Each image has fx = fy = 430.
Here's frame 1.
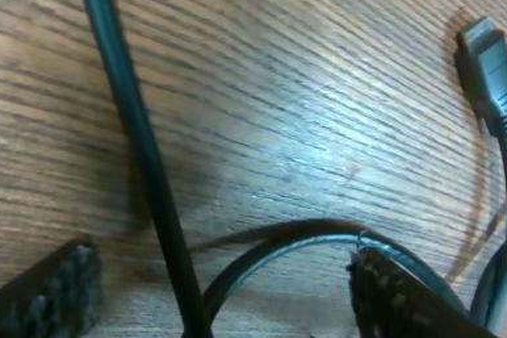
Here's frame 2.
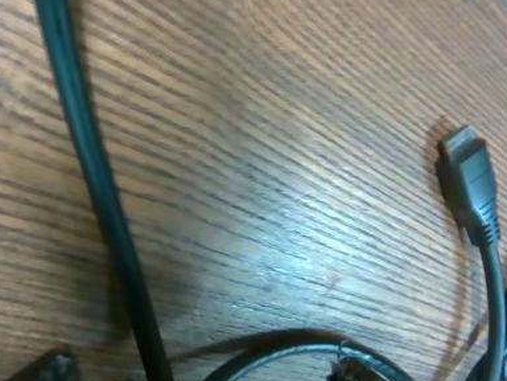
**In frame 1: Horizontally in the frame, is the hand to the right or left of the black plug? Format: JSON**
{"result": "left"}

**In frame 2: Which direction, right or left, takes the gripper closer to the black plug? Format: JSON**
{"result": "right"}

